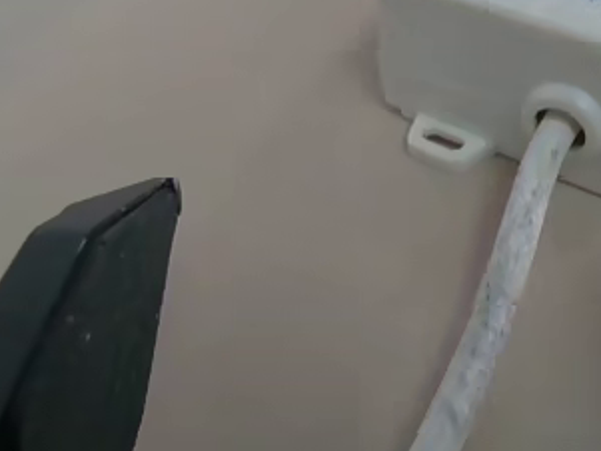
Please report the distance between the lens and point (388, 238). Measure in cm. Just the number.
14.4
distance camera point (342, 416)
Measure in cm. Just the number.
11.9
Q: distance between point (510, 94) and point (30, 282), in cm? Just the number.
9.3
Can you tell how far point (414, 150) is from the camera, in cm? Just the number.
15.4
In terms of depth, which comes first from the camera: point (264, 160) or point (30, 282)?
point (30, 282)
